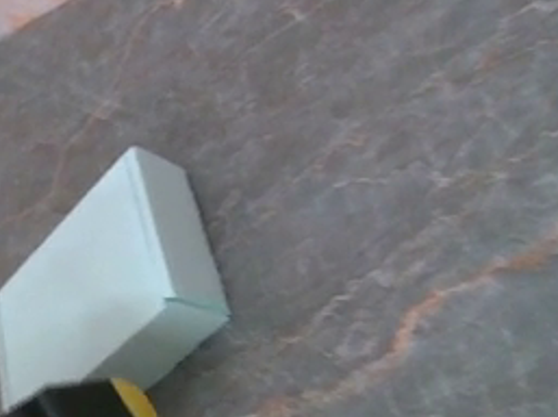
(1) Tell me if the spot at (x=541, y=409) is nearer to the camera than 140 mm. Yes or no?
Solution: No.
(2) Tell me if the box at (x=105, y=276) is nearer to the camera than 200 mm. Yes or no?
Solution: No.
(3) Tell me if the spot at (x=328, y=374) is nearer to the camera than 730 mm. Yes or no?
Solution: Yes.
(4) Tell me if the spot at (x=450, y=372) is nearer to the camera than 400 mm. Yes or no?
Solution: Yes.
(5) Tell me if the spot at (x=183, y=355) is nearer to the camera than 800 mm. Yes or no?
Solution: Yes.
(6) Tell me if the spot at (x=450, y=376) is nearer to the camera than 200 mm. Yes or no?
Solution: No.
